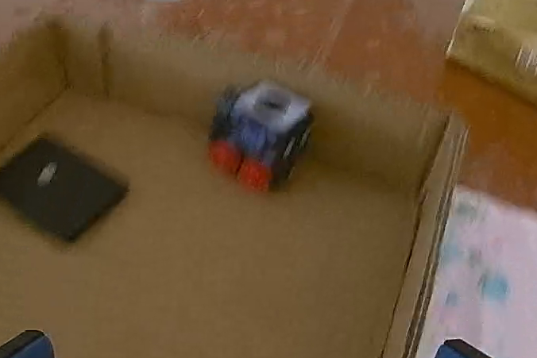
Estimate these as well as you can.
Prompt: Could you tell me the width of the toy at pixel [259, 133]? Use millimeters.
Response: Approximately 49 millimeters.

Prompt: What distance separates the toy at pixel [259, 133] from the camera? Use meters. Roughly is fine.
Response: The camera is 0.30 meters from the toy at pixel [259, 133].

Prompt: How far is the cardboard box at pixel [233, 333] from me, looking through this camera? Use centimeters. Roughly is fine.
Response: That's 27 centimeters.

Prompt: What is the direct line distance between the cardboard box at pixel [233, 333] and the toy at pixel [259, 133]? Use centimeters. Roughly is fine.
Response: Estimated: 10 centimeters.

